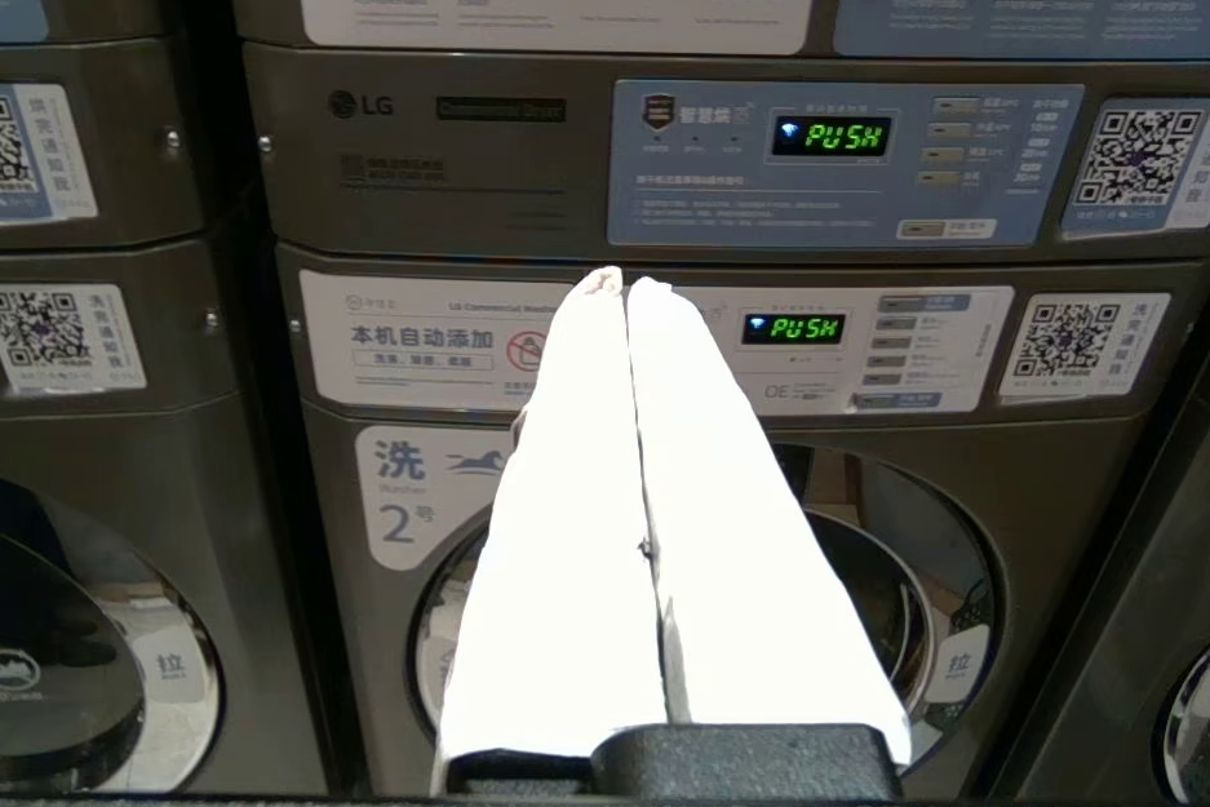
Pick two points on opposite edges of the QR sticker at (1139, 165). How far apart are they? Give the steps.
Physical span ≈ 6.2 cm
Opposite edges: (1138, 204), (1141, 109)
Span in pixels = √((1141 - 1138)² + (204 - 109)²) = 95 px
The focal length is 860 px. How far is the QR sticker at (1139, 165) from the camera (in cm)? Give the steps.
Depth = focal length · physical span / span in pixels = 860 · 6.2 / 95 = 56.1 cm
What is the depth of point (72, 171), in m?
0.53
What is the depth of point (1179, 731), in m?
0.81
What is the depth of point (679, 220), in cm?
53.6
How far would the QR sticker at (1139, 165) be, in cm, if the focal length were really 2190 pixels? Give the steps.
Depth = focal length · physical span / span in pixels = 2190 · 6.2 / 95 = 142.9 cm
